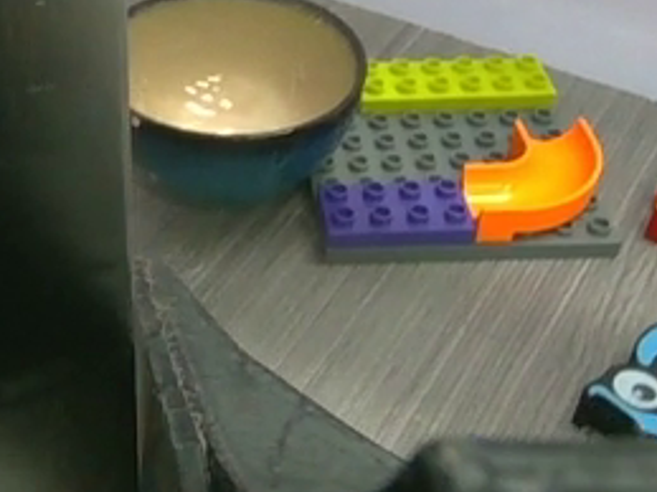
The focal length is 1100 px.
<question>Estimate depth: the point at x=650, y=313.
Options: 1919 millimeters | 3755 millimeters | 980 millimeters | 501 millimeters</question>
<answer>501 millimeters</answer>
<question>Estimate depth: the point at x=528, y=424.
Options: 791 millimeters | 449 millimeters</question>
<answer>449 millimeters</answer>
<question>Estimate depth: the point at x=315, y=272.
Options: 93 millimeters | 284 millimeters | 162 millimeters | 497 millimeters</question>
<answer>497 millimeters</answer>
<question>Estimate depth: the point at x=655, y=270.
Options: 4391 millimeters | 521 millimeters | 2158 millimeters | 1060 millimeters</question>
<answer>521 millimeters</answer>
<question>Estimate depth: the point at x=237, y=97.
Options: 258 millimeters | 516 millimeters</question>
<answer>516 millimeters</answer>
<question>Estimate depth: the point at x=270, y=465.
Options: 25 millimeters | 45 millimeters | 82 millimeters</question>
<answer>82 millimeters</answer>
